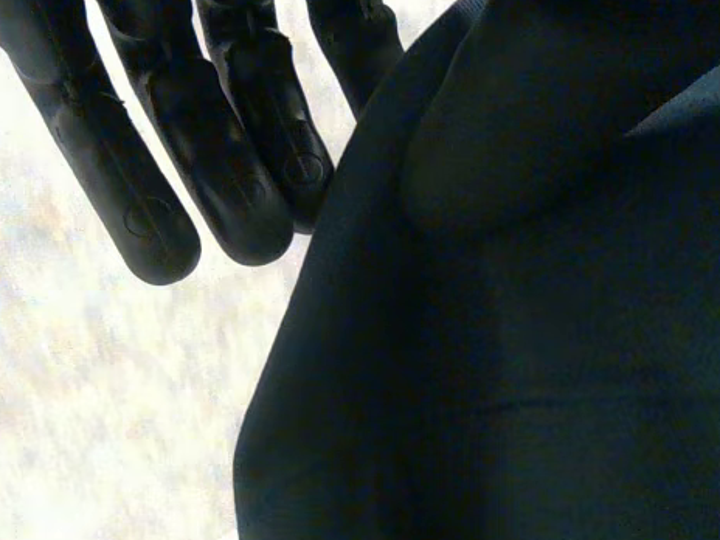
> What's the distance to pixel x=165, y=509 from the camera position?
0.665 meters
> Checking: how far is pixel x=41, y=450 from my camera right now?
0.617 meters
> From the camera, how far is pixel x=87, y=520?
0.638 meters
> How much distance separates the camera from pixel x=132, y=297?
0.637 meters
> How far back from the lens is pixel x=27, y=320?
0.604 meters
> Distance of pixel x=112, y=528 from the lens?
0.647 meters
